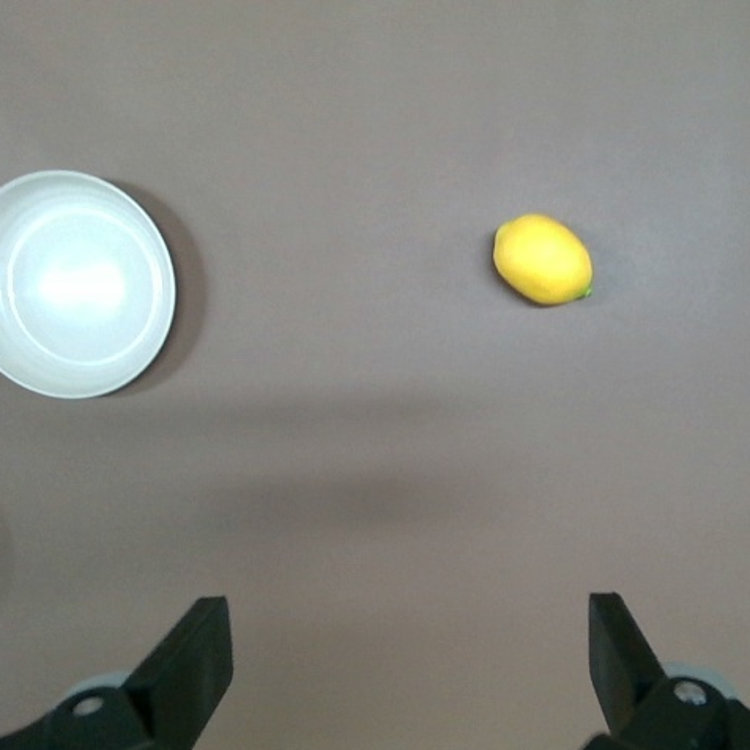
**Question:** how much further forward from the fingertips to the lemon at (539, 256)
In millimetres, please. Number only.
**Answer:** 342

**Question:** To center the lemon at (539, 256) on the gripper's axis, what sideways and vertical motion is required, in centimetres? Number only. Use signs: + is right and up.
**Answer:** (+8.5, +12.1)

